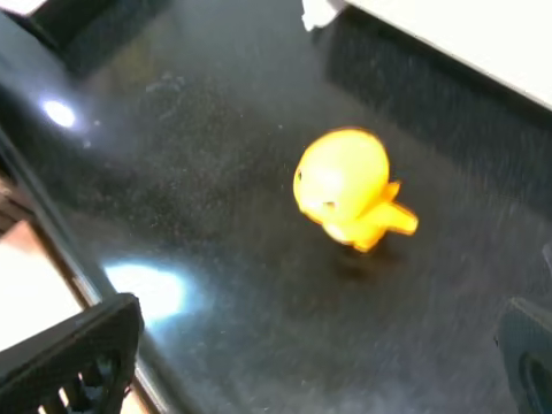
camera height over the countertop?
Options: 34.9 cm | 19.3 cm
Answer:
34.9 cm
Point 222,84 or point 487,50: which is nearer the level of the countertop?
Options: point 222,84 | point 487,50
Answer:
point 222,84
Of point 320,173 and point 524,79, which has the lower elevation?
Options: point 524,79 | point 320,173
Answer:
point 524,79
